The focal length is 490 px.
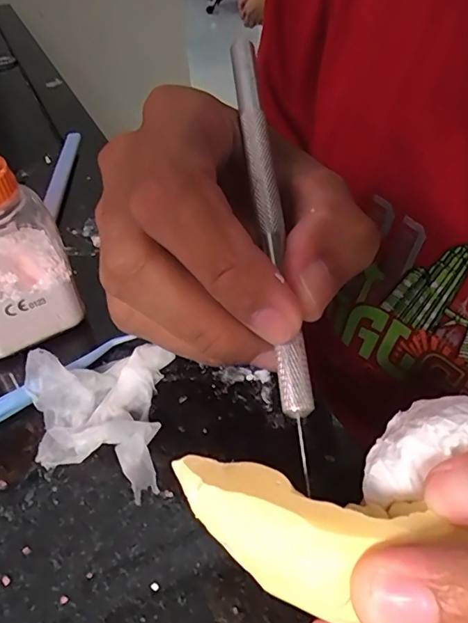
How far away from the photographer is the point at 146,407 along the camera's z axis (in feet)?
0.54

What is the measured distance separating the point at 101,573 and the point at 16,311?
0.300 ft

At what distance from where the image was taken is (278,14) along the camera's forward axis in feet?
0.94

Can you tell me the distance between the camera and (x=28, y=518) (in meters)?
0.14

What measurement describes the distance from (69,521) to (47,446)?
2.4 cm

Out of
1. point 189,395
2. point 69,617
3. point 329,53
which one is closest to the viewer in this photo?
point 69,617

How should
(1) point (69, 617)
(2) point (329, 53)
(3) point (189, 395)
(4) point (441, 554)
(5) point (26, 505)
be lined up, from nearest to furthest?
1. (4) point (441, 554)
2. (1) point (69, 617)
3. (5) point (26, 505)
4. (3) point (189, 395)
5. (2) point (329, 53)

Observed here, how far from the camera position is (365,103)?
0.23 meters

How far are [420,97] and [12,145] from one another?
576 mm

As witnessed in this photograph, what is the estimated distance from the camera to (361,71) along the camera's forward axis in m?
0.23

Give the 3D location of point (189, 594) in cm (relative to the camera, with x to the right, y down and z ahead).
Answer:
(-1.1, 7.1, 12.1)

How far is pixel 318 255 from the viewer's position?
12.3cm

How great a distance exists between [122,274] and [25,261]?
9.0 cm

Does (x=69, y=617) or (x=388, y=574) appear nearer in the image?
(x=388, y=574)

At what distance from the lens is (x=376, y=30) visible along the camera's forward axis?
0.21m

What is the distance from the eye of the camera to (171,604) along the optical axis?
0.393ft

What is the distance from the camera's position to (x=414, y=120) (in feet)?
0.69

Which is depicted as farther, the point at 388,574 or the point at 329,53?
the point at 329,53

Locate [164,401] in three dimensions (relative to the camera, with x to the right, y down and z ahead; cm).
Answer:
(-2.4, 3.1, 16.5)

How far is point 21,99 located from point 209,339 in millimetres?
647

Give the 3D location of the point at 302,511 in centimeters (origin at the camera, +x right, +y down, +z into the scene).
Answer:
(1.3, 3.8, 9.2)
